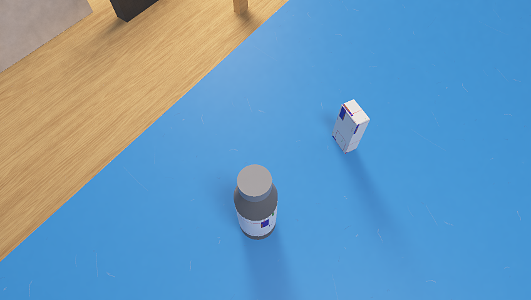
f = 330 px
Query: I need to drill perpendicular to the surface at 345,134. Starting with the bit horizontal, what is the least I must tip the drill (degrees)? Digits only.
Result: 0
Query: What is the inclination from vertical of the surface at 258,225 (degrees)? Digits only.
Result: 0
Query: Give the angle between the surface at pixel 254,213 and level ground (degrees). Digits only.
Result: 71
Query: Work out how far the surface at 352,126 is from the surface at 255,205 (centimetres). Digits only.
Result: 16.0
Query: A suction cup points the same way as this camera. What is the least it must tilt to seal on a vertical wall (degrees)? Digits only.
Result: 60
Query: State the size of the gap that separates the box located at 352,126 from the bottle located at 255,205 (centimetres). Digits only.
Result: 12.2
